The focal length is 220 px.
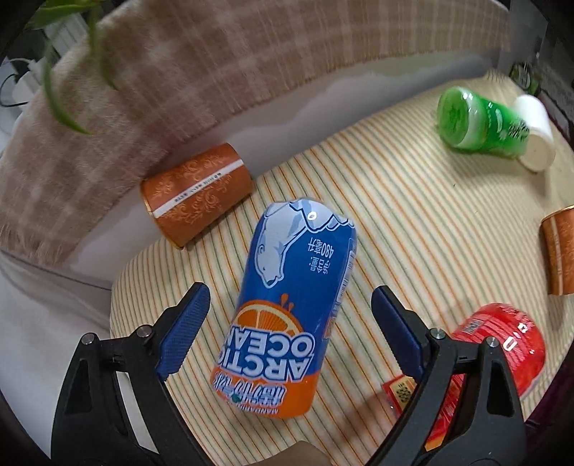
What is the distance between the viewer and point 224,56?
113 mm

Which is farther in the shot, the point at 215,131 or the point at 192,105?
the point at 215,131

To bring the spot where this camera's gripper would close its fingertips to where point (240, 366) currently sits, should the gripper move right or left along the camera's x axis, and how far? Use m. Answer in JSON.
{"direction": "left", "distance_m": 0.024}

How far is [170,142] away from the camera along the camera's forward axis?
0.146 meters

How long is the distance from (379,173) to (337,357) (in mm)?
157

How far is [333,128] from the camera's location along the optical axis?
22.8cm

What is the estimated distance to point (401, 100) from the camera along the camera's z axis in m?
0.238

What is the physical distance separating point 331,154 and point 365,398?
0.699ft

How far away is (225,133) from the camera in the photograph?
0.171 meters

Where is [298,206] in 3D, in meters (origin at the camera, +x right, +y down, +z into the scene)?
(0.006, -0.011, 0.120)

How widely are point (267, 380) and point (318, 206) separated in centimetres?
9.4

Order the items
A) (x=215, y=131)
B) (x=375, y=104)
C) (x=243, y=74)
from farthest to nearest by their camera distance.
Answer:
(x=375, y=104), (x=215, y=131), (x=243, y=74)

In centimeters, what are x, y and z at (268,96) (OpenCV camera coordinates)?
(-1.6, -10.7, 15.9)

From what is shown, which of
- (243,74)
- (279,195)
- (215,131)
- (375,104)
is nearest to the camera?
(243,74)

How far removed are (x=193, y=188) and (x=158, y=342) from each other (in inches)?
4.56

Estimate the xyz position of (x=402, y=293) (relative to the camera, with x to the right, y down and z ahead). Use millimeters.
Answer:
(85, 49, 144)

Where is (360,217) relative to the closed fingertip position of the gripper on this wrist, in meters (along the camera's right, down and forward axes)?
(0.058, -0.042, 0.043)

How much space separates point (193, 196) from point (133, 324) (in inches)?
6.25

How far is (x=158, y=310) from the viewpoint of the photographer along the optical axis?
0.176 meters

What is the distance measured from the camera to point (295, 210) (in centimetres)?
11.8

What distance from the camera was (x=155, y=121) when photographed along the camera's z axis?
4.89 inches

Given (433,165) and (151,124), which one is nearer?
(151,124)

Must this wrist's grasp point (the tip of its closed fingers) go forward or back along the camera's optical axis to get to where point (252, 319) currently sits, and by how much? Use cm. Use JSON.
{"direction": "back", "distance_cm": 2.8}

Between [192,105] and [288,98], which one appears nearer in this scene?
[192,105]

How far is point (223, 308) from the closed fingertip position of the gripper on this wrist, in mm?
71

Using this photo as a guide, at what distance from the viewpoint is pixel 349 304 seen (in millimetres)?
150

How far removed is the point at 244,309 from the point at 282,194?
114 mm
